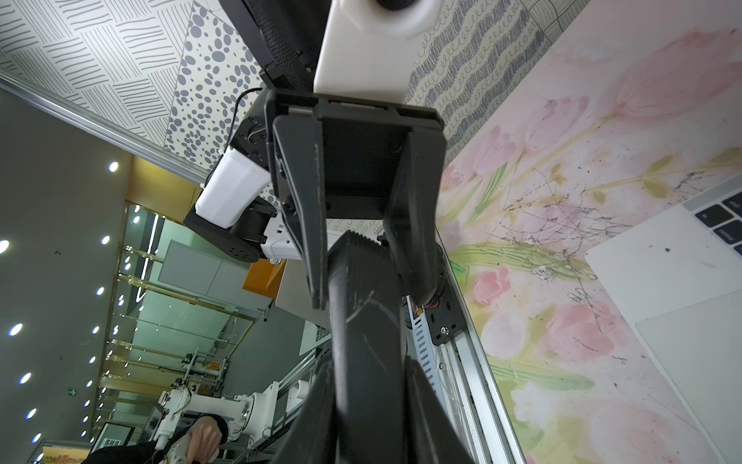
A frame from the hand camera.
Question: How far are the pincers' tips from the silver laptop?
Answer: 33.0 cm

